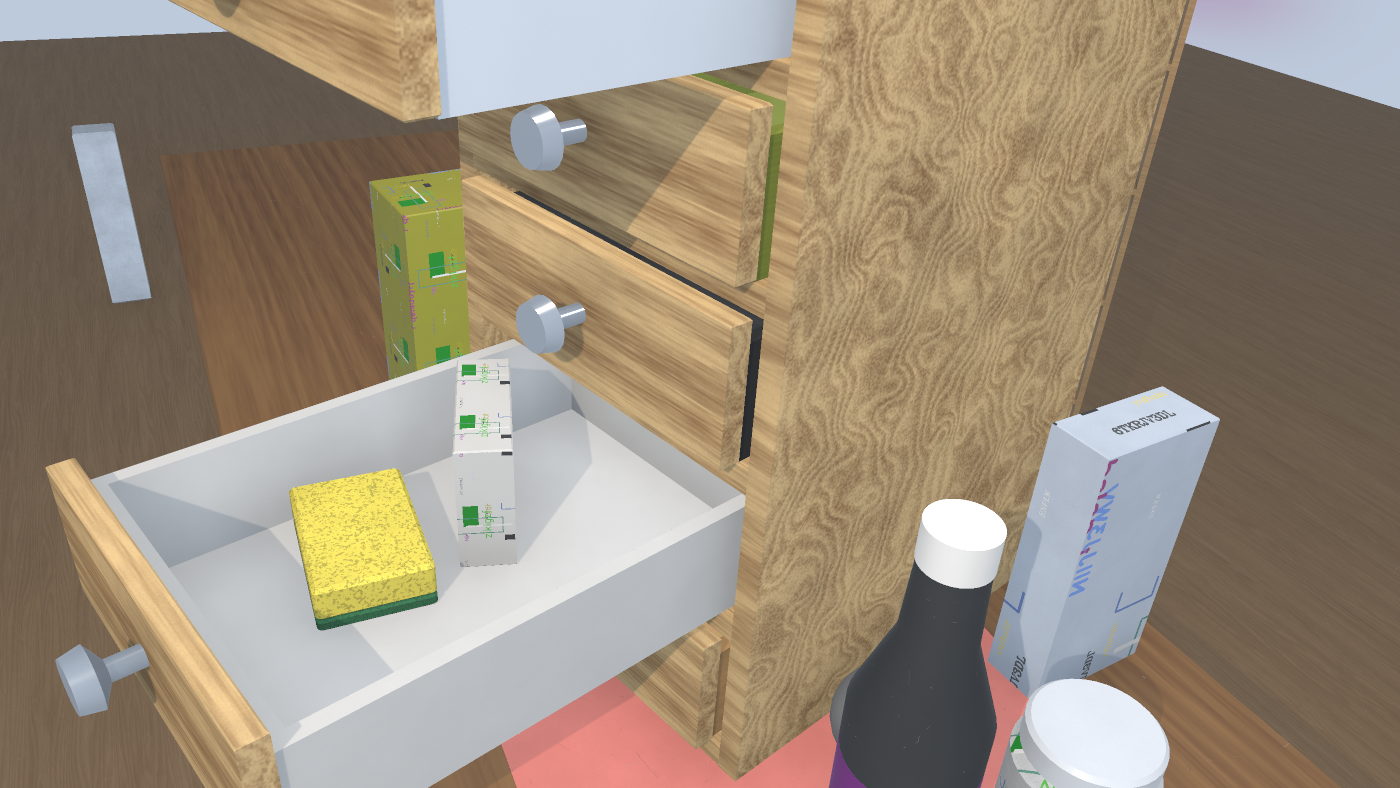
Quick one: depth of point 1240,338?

~260.4 centimetres

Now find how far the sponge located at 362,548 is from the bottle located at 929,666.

~26.9 centimetres

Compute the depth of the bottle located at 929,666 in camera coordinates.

~40.0 centimetres

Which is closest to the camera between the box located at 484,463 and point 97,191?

The box located at 484,463

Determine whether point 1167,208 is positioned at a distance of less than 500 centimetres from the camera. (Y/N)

Y

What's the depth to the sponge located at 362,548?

~50.9 centimetres

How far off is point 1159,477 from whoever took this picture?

~57.2 centimetres

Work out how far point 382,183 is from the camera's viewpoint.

~72.7 centimetres

